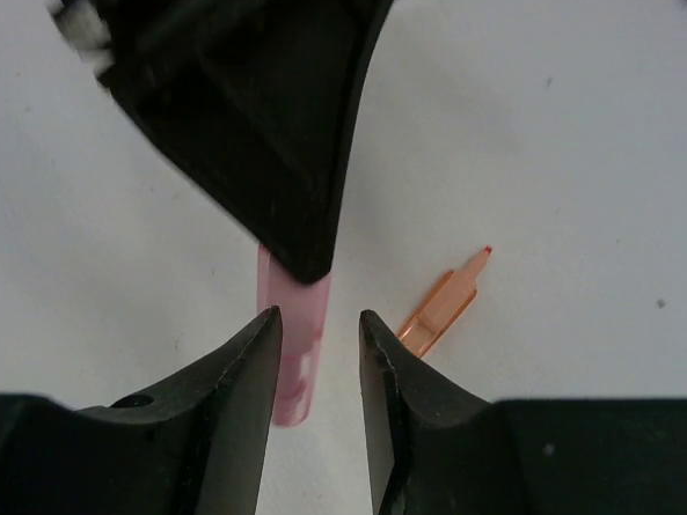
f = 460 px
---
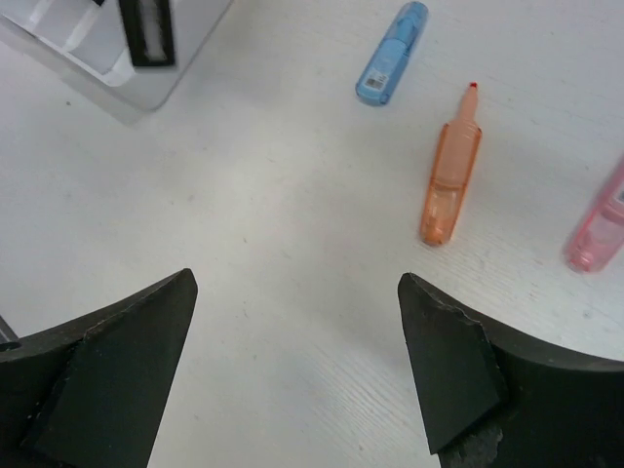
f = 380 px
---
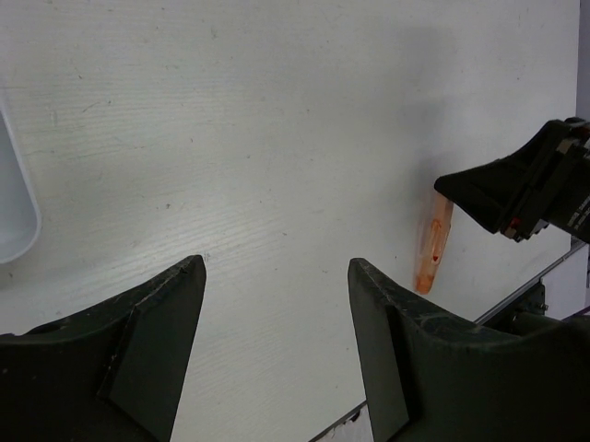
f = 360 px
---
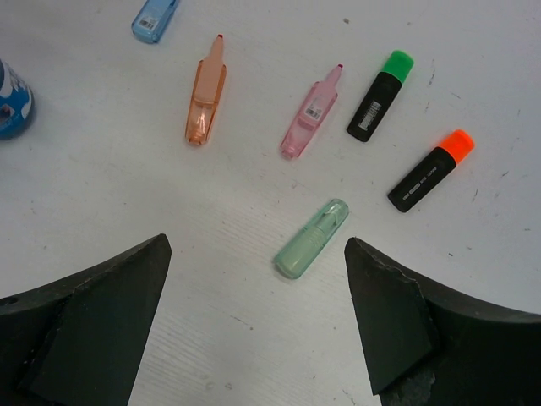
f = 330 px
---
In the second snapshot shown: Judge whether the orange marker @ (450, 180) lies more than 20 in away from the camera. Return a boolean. false
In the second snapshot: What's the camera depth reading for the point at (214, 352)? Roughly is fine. 12 in
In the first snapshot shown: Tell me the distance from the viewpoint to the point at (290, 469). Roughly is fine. 11 in
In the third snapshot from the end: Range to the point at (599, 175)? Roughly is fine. 9 in
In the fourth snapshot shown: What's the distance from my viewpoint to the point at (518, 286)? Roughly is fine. 13 in
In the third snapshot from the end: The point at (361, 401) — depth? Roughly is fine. 10 in
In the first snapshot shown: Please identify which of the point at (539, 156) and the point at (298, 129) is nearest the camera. the point at (298, 129)
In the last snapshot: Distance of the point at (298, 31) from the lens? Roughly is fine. 14 in
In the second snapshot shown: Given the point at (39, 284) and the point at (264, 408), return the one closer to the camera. the point at (264, 408)
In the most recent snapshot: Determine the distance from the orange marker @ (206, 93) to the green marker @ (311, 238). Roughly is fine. 6 in
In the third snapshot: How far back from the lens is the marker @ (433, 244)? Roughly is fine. 15 in
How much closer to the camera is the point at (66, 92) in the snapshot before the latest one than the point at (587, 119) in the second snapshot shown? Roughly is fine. 2 in
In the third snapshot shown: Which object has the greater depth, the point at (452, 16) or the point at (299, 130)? the point at (452, 16)
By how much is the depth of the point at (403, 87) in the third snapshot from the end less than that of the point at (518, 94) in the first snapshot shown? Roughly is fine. 4 in
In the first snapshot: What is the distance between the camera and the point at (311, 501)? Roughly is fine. 11 in
